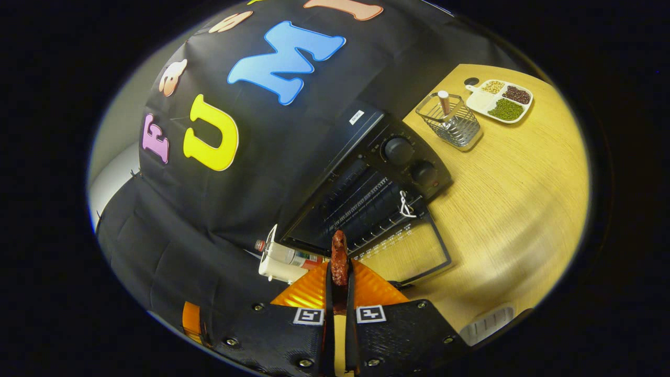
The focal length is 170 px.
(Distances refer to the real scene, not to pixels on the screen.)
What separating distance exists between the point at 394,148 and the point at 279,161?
0.485 m

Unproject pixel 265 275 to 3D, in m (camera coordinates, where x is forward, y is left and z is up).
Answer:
(0.468, 0.243, -0.321)

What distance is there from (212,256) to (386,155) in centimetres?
120.7

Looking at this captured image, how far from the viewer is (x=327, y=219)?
0.435m

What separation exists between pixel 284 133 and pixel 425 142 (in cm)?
45.0

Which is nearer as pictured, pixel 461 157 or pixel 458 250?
pixel 458 250

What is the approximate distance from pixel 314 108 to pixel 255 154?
28.5 centimetres

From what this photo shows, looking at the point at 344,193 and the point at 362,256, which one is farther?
the point at 344,193

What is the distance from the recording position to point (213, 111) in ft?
1.389

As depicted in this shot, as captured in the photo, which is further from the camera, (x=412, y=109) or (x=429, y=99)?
(x=412, y=109)

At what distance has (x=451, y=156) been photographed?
0.872ft

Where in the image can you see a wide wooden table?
(503, 188)

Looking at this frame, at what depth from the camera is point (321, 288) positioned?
88mm

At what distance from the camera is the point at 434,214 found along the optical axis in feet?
0.839

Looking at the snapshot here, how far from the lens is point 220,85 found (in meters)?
0.362

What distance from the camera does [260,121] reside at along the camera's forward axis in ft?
1.558

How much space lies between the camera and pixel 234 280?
2.963 ft

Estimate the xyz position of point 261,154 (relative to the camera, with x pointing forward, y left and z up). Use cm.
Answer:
(55.7, 27.2, 15.4)
